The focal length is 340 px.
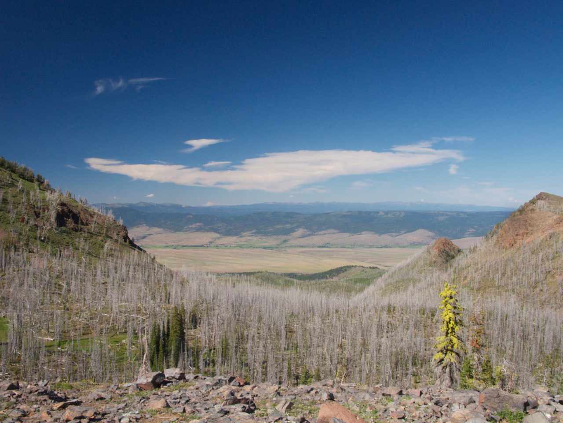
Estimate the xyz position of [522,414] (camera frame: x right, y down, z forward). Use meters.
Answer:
(13.95, 11.71, 19.80)

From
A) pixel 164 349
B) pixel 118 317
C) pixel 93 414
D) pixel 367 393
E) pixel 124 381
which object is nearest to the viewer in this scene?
pixel 93 414

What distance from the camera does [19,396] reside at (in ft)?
77.4

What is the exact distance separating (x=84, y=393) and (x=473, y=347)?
49.2 metres

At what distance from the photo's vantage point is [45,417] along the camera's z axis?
19.8m

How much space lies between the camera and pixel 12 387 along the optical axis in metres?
25.3

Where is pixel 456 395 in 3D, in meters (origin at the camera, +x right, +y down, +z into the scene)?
(12.97, 13.65, 25.39)

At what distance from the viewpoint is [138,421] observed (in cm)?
2038

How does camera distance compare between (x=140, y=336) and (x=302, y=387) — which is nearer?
(x=302, y=387)

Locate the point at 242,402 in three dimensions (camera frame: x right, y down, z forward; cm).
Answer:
(-274, 1344, 2412)

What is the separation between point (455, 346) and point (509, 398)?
20.9 meters

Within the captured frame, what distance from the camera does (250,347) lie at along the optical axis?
2901 inches

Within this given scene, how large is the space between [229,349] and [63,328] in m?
33.6

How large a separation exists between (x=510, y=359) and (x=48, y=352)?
9399 centimetres

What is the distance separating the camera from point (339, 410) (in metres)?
19.9

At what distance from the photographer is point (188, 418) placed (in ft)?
68.6

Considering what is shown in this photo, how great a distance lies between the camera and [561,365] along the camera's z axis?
239ft

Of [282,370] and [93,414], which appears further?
[282,370]

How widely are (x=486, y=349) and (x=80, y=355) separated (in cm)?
8512

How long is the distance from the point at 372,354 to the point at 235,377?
5391 cm

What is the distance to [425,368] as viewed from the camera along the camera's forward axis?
7394cm

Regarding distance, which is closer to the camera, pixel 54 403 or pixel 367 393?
pixel 54 403

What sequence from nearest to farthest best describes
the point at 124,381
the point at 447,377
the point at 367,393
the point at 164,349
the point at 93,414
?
1. the point at 93,414
2. the point at 367,393
3. the point at 447,377
4. the point at 124,381
5. the point at 164,349
